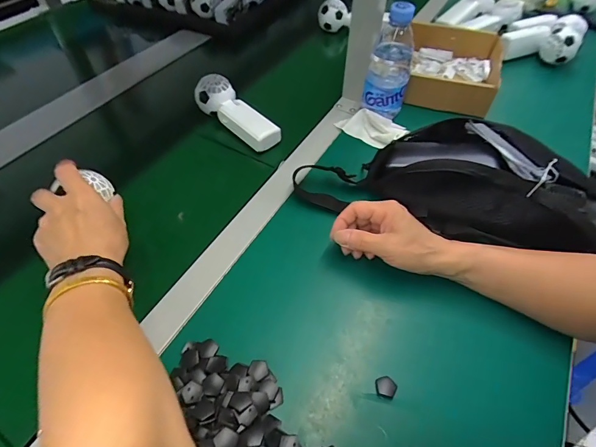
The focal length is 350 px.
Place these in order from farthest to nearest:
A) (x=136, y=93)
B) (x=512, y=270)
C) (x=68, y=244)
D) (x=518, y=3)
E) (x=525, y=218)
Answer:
(x=136, y=93) > (x=518, y=3) > (x=525, y=218) > (x=512, y=270) > (x=68, y=244)

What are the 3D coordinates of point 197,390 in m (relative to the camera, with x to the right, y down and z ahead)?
(-0.089, 0.148, 0.312)

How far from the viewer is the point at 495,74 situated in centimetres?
63.2

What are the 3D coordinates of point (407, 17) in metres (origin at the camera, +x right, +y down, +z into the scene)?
(0.148, -0.277, 0.473)

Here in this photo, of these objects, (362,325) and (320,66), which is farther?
(320,66)

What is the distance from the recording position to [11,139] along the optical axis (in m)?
0.90

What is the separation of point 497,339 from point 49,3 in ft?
3.87

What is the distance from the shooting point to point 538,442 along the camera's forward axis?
0.31 meters

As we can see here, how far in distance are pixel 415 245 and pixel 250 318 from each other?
186 millimetres

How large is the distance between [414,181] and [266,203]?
19.3 cm

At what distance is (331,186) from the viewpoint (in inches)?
18.44

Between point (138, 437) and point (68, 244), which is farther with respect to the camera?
point (68, 244)

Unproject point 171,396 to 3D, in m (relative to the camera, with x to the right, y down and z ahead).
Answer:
(-0.082, 0.112, 0.227)

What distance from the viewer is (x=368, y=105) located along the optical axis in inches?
22.13

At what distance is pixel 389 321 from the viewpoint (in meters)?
0.36

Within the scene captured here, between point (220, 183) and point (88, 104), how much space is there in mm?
672

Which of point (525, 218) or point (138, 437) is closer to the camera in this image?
point (138, 437)

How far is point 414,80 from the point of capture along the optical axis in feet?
1.86

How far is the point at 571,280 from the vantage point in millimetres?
335

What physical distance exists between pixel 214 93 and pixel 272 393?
440mm

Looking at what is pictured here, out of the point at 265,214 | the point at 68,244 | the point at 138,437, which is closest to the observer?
the point at 138,437

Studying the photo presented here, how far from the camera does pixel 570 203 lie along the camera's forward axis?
38.5 centimetres

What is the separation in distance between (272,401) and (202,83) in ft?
1.55
